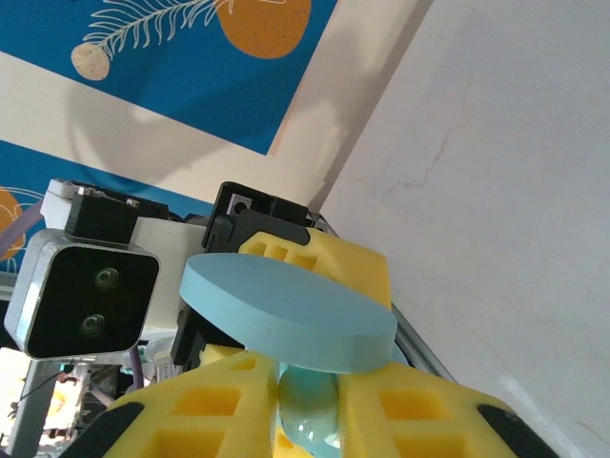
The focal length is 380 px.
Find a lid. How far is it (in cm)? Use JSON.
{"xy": [287, 309], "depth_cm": 7.5}
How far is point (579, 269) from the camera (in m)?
0.34
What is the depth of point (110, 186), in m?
0.64
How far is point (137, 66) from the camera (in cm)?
56.3
